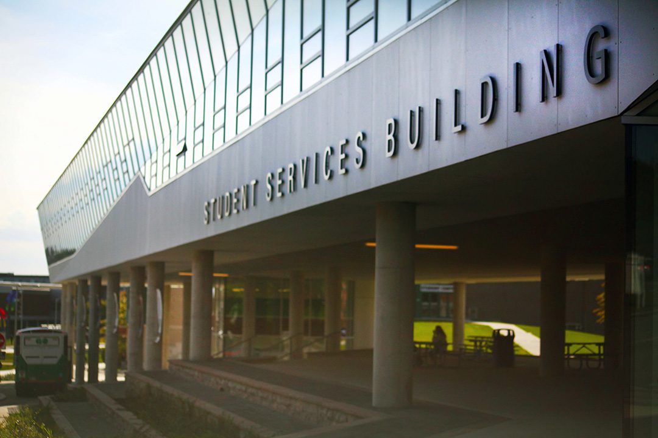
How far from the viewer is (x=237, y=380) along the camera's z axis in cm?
1992

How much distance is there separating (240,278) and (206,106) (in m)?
27.6

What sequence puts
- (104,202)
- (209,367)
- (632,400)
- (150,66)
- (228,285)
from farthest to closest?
(228,285) > (104,202) > (150,66) > (209,367) > (632,400)

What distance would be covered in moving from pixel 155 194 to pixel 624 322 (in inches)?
942

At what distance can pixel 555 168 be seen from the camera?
10.7 metres

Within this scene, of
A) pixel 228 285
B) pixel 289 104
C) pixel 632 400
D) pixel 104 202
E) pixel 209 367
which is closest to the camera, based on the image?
pixel 632 400

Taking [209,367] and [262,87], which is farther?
[209,367]

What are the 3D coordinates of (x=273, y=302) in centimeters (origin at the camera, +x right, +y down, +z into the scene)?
(-345, 519, 5194)

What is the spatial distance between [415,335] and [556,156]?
63.5 m

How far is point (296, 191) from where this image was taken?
15.8 m

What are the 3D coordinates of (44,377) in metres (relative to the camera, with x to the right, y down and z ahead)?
(-12.27, 6.83, 36.12)

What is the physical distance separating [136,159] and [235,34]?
15877 millimetres

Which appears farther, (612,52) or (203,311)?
(203,311)

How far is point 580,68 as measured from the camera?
26.9 feet

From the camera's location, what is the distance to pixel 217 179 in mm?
21516

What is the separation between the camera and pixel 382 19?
12.9 metres

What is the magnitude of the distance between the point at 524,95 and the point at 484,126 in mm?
837

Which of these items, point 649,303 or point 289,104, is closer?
point 649,303

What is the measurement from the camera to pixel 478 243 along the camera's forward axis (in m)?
23.2

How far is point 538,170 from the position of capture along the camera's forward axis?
429 inches

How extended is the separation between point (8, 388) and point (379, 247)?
3163 cm

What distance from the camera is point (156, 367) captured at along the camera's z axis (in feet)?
111

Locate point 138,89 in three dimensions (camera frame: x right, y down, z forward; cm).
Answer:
(-762, -521, 3359)
